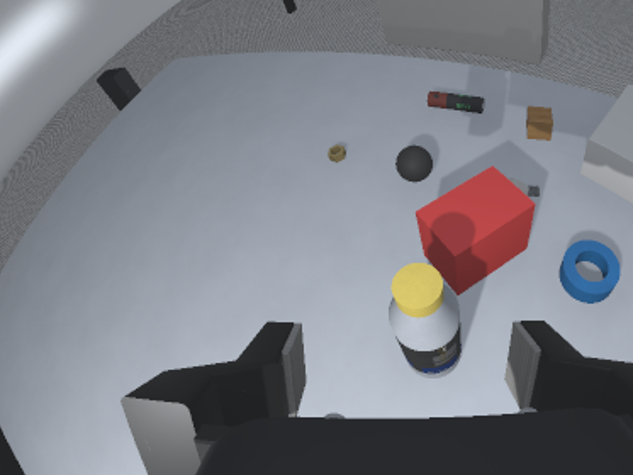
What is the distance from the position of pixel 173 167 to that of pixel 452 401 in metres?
0.523

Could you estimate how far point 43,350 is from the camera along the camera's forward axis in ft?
1.634

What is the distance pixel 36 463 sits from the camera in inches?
15.43

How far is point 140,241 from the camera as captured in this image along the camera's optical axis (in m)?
0.536

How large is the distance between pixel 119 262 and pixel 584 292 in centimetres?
56.2

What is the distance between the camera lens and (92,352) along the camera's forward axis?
45.6cm

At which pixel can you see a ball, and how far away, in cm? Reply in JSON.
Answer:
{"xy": [414, 163], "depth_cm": 39.9}

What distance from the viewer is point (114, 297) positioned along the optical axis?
494mm

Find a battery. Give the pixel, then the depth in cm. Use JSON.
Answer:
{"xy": [455, 102], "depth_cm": 46.2}

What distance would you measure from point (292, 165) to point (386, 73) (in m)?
0.211

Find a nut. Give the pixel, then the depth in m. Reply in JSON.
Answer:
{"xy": [340, 153], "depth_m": 0.478}

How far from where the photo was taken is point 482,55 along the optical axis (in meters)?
1.698

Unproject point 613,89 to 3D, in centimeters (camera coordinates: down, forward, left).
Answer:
(-69.9, 134.1, -125.0)

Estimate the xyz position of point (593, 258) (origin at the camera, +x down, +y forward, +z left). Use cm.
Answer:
(1.3, 30.4, -24.9)

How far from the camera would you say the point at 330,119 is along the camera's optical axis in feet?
1.777

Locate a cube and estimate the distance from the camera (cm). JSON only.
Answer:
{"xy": [538, 122], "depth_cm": 39.0}

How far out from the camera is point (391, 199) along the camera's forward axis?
1.398 feet

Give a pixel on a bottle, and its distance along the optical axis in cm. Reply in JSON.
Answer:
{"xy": [425, 321], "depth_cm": 23.0}

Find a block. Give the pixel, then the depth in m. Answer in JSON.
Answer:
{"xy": [476, 228], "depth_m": 0.295}

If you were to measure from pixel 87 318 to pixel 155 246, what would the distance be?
0.141 m
